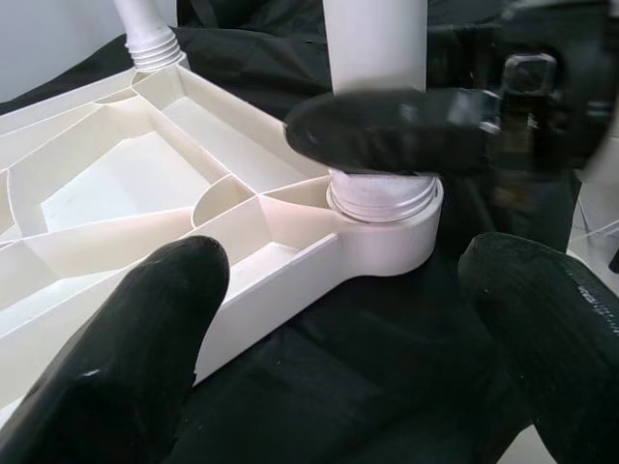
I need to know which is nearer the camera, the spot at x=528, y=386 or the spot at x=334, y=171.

the spot at x=528, y=386

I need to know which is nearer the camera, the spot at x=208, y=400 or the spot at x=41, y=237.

the spot at x=208, y=400

